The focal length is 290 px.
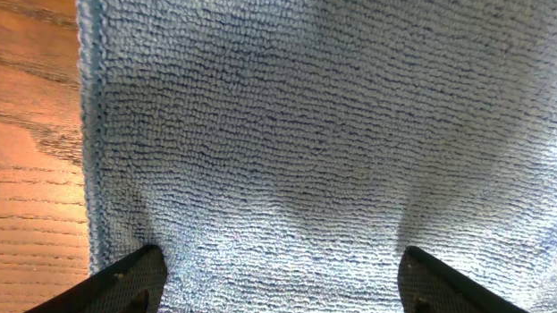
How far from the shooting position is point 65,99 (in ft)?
0.244

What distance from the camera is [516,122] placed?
0.296 feet

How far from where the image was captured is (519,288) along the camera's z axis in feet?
0.380

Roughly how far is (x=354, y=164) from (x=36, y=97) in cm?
8.8

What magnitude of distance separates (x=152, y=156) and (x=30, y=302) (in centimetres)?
6.9

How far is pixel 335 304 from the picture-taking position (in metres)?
0.108

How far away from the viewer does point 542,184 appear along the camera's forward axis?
10.0 centimetres

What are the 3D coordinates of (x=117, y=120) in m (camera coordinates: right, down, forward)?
(-0.043, -0.010, 0.077)

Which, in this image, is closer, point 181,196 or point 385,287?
point 181,196

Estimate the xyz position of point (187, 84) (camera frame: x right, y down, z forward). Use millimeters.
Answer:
(-24, -19, 76)

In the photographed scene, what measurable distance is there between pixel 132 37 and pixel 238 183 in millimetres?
47

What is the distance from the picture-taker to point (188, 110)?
0.078 meters

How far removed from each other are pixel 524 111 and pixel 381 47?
0.052 meters

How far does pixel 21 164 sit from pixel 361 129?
0.314ft

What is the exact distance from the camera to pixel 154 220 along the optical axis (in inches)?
3.48

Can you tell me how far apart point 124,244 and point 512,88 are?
0.127 meters

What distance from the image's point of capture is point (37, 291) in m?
0.095

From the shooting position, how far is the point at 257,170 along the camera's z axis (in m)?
0.086

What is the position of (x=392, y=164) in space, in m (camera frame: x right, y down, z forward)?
(0.035, 0.002, 0.090)

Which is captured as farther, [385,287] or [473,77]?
[385,287]

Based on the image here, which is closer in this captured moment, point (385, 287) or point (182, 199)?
point (182, 199)
